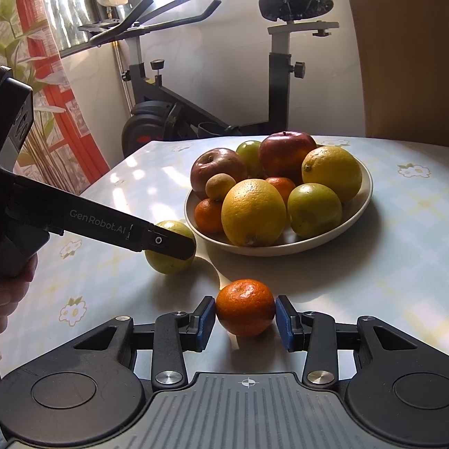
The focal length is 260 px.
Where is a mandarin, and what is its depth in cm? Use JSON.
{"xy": [245, 307], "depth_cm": 12.5}
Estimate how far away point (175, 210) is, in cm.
32.7
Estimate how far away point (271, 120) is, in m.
0.791
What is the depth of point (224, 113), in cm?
115.2
